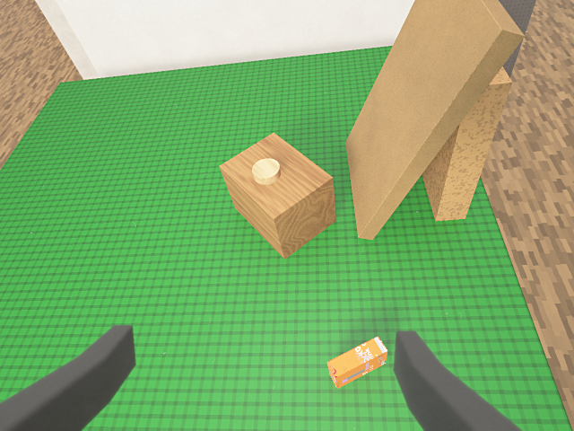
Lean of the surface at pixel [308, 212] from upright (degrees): 0 degrees
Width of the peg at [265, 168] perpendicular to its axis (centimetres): 3.0 cm
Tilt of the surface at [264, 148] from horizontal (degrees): 0 degrees
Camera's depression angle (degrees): 51 degrees
